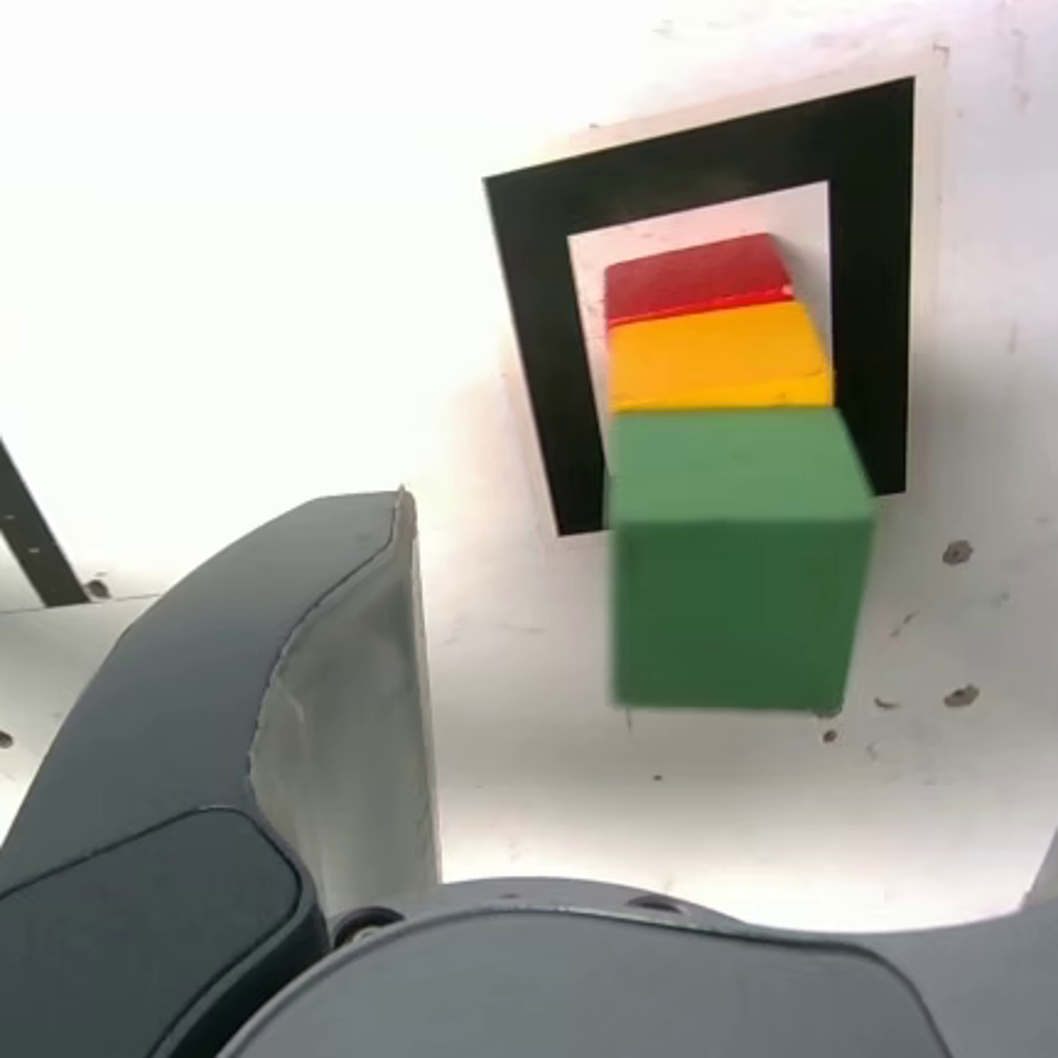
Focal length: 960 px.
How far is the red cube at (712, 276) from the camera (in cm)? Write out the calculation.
True size ≈ 4.1 cm
Edge pixels: (604, 293), (788, 265)
Size in pixels = √((788 − 604)² + (293 − 265)²) = 186 px
Distance = focal length × true size ÷ size in pixels = 960 × 4.1 ÷ 186 = 21.2 cm
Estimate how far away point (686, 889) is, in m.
0.378
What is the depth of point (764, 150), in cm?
22.2
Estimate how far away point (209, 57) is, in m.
0.232
